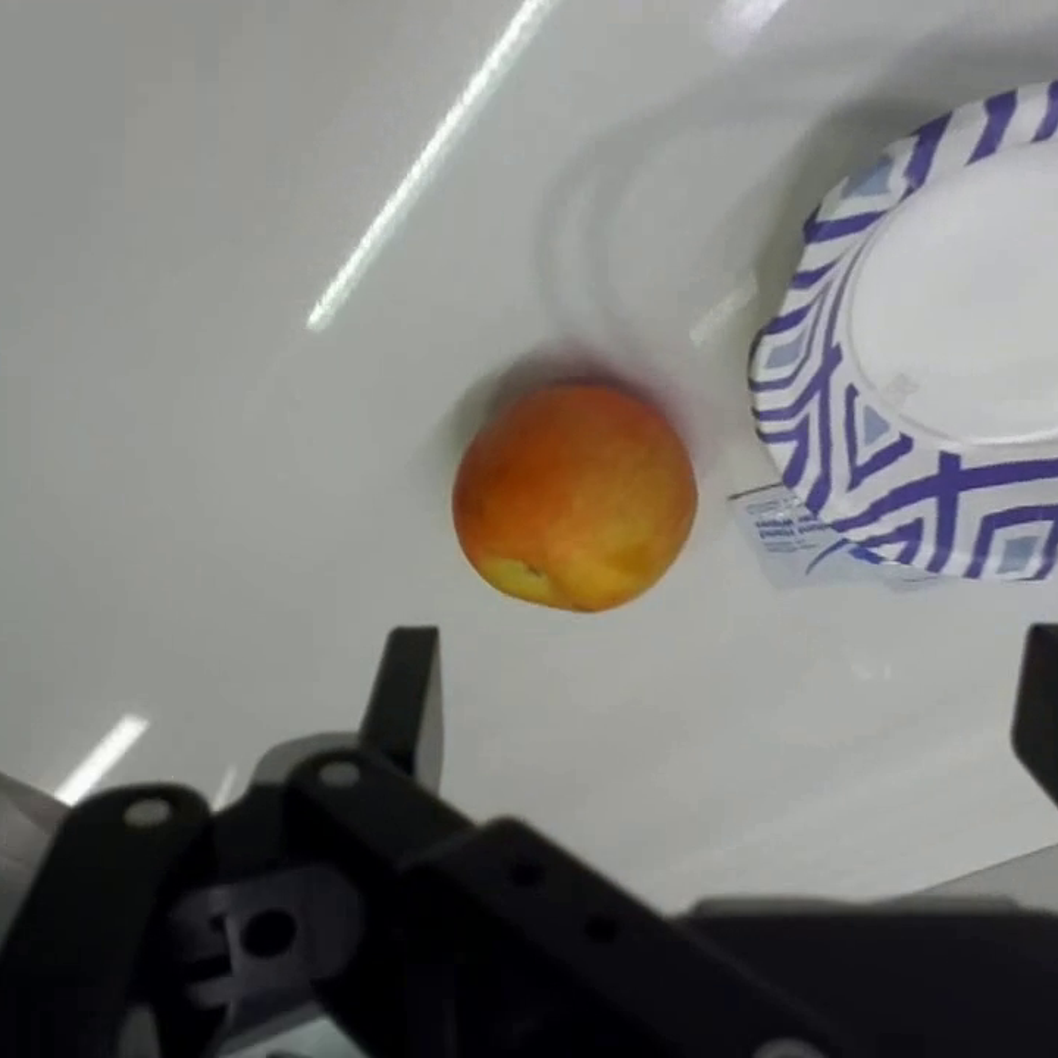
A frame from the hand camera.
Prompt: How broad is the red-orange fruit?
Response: about 7.9 centimetres

